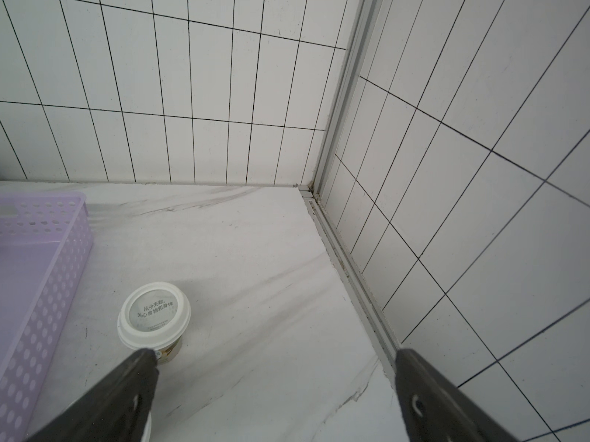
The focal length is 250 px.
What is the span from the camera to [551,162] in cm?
24.8

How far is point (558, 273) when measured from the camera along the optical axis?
24.6 cm

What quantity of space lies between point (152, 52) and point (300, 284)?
1.568ft

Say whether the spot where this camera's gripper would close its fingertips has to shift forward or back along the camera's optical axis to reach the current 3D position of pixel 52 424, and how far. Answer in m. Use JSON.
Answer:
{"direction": "back", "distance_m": 0.038}

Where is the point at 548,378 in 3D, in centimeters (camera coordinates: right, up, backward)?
(24.0, -14.0, -25.6)

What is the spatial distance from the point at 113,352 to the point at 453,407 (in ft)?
1.157

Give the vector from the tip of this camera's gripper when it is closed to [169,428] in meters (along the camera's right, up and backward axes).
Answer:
(-0.124, -0.151, -0.153)

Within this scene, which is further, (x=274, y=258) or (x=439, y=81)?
(x=274, y=258)

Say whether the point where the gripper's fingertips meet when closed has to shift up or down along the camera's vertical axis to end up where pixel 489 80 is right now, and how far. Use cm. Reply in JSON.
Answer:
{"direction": "up", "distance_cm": 19.7}

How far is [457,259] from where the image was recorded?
339 millimetres

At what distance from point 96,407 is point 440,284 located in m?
0.400

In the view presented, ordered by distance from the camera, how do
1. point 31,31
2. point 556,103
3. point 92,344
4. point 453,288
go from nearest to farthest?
point 556,103 < point 92,344 < point 453,288 < point 31,31

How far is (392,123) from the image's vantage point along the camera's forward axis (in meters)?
0.443

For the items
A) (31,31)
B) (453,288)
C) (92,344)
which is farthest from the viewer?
(31,31)

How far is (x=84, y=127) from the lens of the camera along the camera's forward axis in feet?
1.551

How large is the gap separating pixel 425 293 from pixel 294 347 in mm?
213

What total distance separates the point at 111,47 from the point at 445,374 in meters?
0.731

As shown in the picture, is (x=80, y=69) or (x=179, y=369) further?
(x=80, y=69)

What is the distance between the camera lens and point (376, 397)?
32.1cm

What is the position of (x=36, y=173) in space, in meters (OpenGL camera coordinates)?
(-0.557, 0.095, -0.488)

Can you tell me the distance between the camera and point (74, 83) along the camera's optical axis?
0.430 m

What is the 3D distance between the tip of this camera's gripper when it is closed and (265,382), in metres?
0.249

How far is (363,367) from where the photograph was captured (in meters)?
0.345

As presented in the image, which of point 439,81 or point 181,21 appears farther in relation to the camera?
point 181,21

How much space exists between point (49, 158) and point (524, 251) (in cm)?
79.4

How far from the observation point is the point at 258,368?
1.018 feet

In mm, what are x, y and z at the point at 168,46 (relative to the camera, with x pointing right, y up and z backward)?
(-234, 300, -439)
